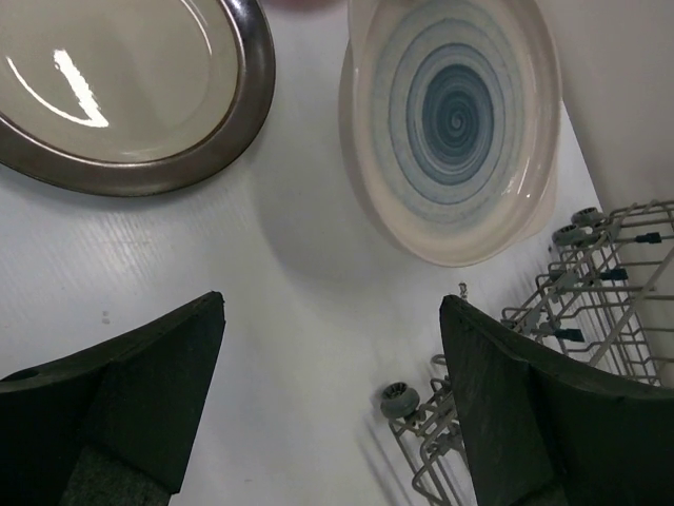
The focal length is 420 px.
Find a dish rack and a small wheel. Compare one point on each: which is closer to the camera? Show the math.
Dish rack: pixel (597, 308), depth ≈ 55.8 cm
Small wheel: pixel (401, 400), depth ≈ 35.3 cm
Depths: 35.3 < 55.8
Closer: small wheel
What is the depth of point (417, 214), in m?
0.256
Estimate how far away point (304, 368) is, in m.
0.349
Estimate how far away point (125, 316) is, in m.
0.287
